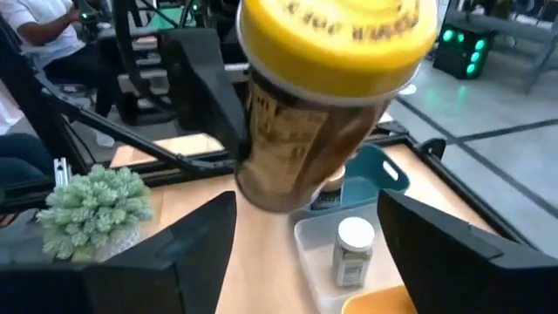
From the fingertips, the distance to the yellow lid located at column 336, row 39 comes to 6.7 centimetres.
